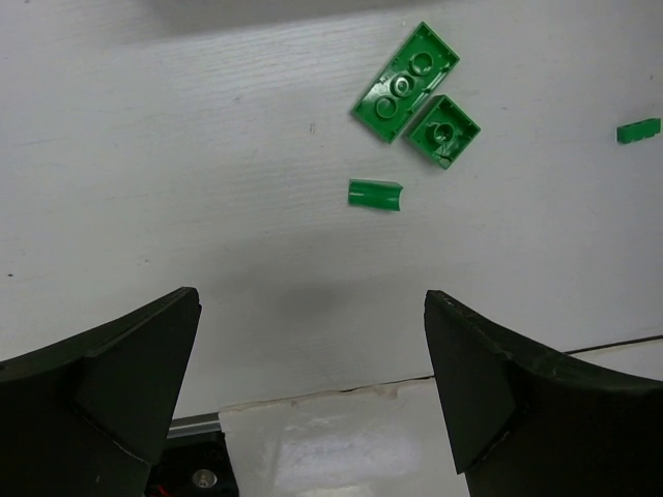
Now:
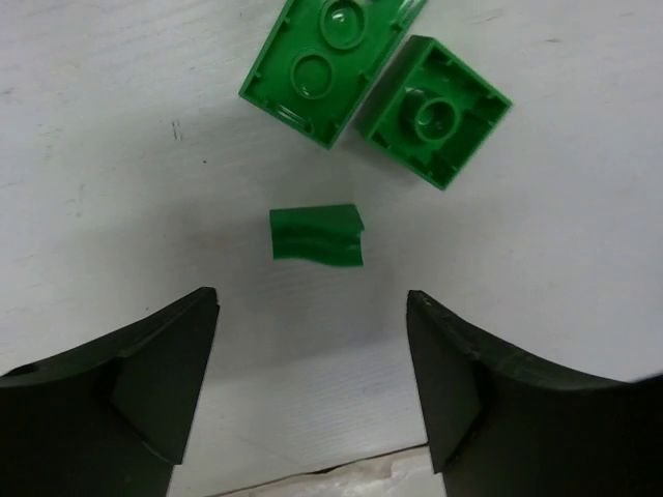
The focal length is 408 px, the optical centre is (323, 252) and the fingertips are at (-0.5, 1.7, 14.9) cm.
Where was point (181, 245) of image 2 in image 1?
[297, 192]
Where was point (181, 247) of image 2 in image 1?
[296, 193]
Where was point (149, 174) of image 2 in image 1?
[292, 149]
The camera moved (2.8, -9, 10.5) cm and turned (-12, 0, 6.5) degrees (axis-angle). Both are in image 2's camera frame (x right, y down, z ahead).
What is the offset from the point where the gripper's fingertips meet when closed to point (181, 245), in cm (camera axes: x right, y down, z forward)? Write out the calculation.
Same point in image 1: (297, 192)
Lens distortion: small
Without the rotation = (297, 192) rotated by (12, 0, -6.5) degrees = (284, 104)
Disparity in y = 104 - 245 = -141 px
Pixels from centre = 104 - 252 = -148 px
Depth = (focal length * move down - pixels from centre * move ahead) / disparity = (408 * (-9) - (-148) * 10.5) / (-141) = (-3672 - (-1554)) / (-141) = -2118 / (-141) = 15.0 cm
Right of the camera = (x - centre x) * depth / focal length = (181 - 323) * 15.0 / 408 = -5.2 cm
Down from the camera = (y - centre y) * depth / focal length = (245 - 252) * 15.0 / 408 = -0.3 cm
From the fingertips = (right, down, depth) - fingertips = (-5.2, -0.3, 15.0) - (-0.5, 1.7, 14.9) = (-4.7, -2.0, 0.1) cm
Between the fingers? maybe
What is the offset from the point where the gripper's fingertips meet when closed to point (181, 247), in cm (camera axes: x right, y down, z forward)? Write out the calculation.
Same point in image 1: (296, 193)
Lens distortion: small
Without the rotation = (296, 193) rotated by (12, 0, -6.5) degrees = (283, 106)
Disparity in y = 106 - 247 = -141 px
Pixels from centre = 106 - 252 = -146 px
Depth = (focal length * move down - pixels from centre * move ahead) / disparity = (408 * (-9) - (-146) * 10.5) / (-141) = (-3672 - (-1533)) / (-141) = -2139 / (-141) = 15.2 cm
Right of the camera = (x - centre x) * depth / focal length = (181 - 323) * 15.2 / 408 = -5.3 cm
Down from the camera = (y - centre y) * depth / focal length = (247 - 252) * 15.2 / 408 = -0.2 cm
From the fingertips = (right, down, depth) - fingertips = (-5.3, -0.2, 15.2) - (-0.5, 1.7, 14.9) = (-4.8, -1.9, 0.3) cm
Between the fingers? no
